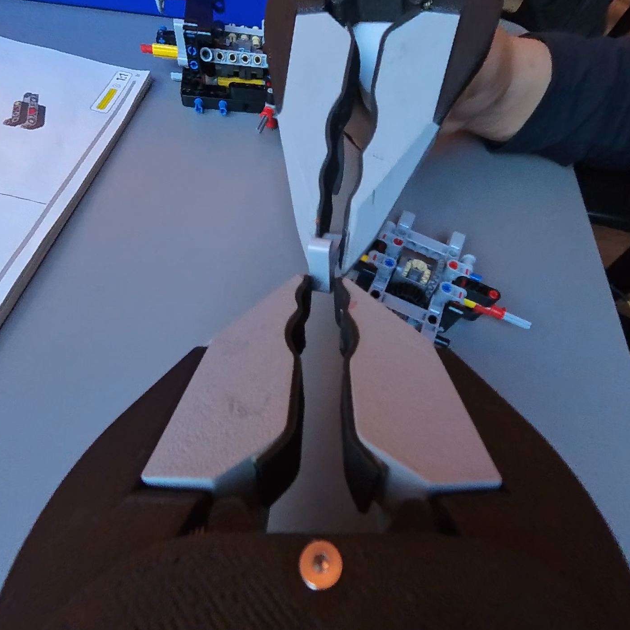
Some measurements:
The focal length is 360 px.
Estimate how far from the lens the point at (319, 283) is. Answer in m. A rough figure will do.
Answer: 0.14 meters
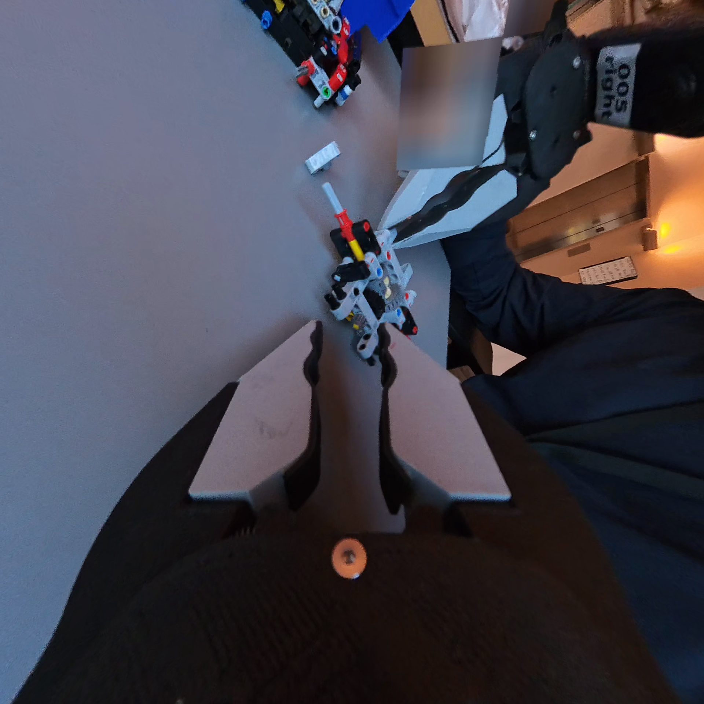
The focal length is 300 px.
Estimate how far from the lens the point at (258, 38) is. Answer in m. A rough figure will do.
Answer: 0.18 meters
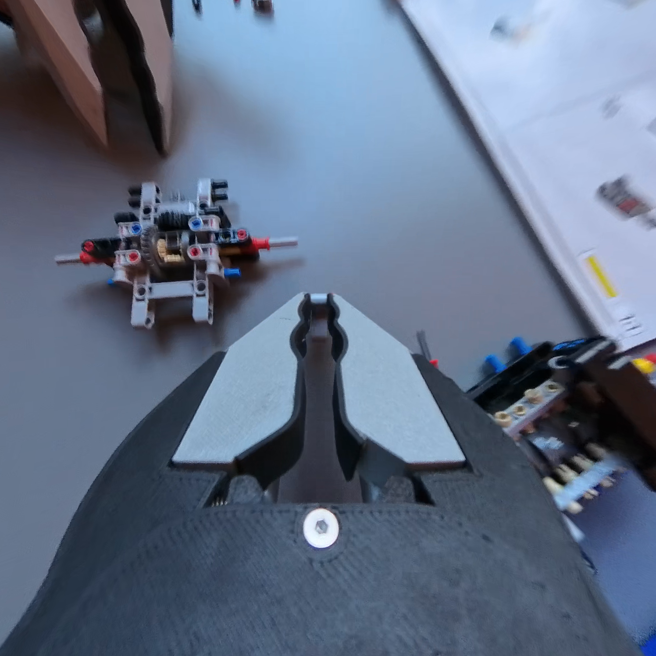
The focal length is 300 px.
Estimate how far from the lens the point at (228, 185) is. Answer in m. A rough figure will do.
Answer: 0.18 meters
